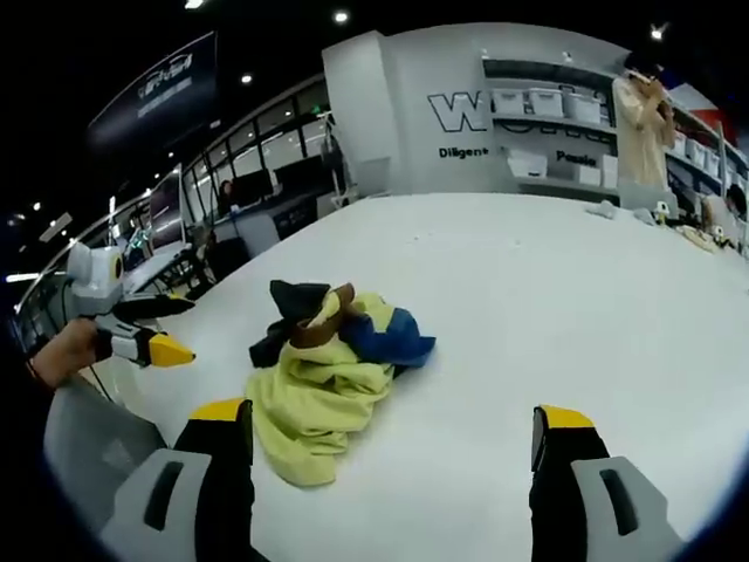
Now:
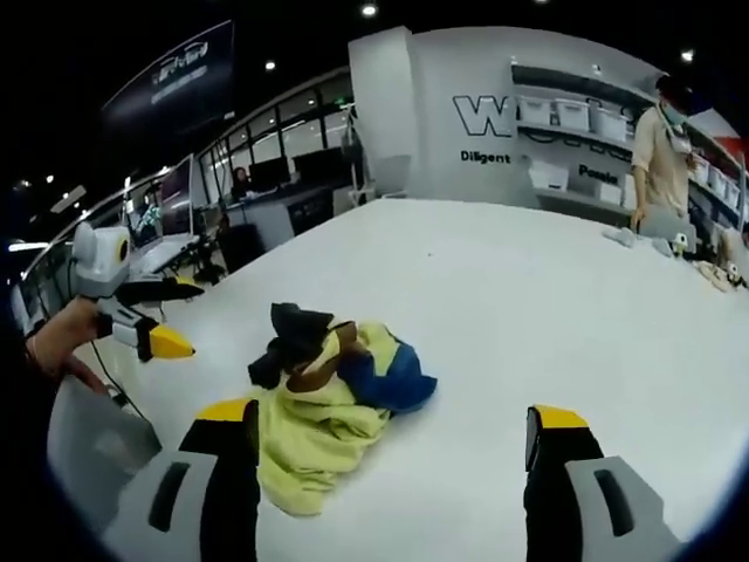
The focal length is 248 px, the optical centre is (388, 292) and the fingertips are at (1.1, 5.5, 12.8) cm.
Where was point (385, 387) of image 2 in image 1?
[386, 343]
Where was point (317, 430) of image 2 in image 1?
[323, 390]
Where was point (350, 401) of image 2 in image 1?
[353, 359]
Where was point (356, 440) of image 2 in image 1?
[363, 397]
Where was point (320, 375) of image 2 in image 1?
[322, 330]
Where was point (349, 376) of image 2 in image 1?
[349, 336]
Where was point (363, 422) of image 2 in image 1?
[368, 378]
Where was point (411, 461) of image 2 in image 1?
[421, 417]
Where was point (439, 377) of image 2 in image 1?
[437, 338]
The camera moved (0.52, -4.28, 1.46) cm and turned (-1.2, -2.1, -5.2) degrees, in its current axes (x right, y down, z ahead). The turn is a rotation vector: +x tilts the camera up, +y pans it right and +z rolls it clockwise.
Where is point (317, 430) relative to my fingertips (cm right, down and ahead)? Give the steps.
Same point in image 1: (323, 390)
Lens distortion: too large to triangulate
Depth ≈ 18.0 cm
Right of the camera ≈ -6.0 cm
Down from the camera ≈ 11.6 cm
From the fingertips = (right, down, depth) - fingertips = (-6.0, 11.6, 18.0) - (1.1, 5.5, 12.8) = (-7.1, 6.1, 5.2) cm
Between the fingers? no
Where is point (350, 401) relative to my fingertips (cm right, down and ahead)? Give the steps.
Same point in image 1: (353, 359)
Lens distortion: too large to triangulate
Depth ≈ 20.1 cm
Right of the camera ≈ -3.4 cm
Down from the camera ≈ 9.5 cm
From the fingertips = (right, down, depth) - fingertips = (-3.4, 9.5, 20.1) - (1.1, 5.5, 12.8) = (-4.5, 4.0, 7.3) cm
Between the fingers? no
